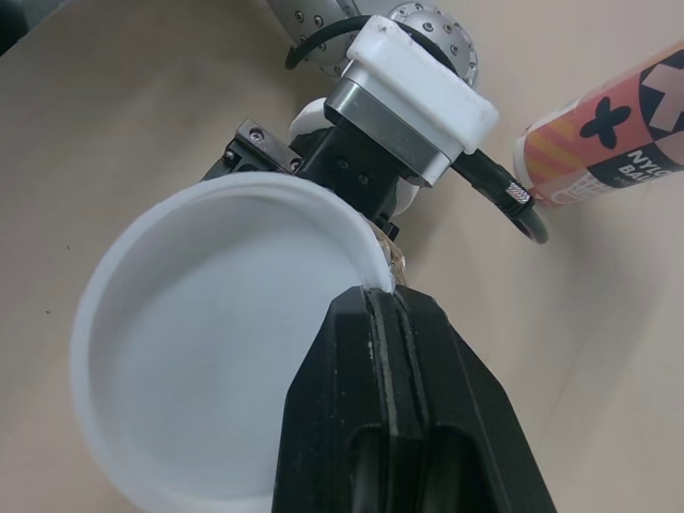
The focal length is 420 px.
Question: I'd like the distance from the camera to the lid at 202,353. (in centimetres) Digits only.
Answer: 9.8

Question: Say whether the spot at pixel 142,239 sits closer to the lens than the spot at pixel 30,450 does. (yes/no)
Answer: yes

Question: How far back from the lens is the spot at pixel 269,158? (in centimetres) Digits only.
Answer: 15.5

